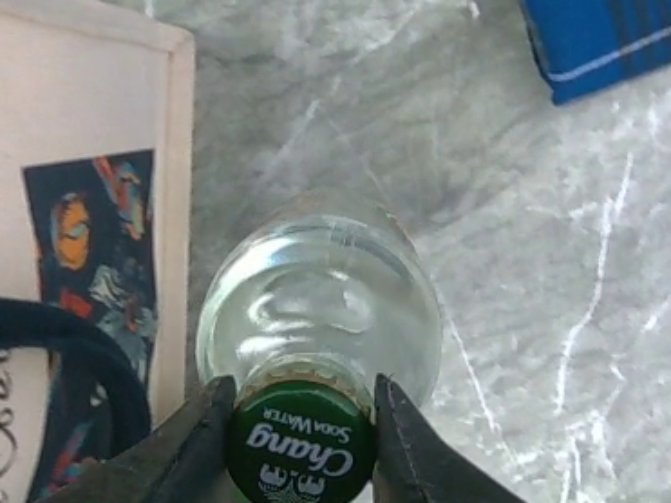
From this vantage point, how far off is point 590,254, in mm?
350 mm.

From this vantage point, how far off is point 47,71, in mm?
224 mm.

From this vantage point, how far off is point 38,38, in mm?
220 mm.

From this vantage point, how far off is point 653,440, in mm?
360 mm.

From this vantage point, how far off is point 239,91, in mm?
352 mm.

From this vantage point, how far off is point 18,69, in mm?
207 mm.

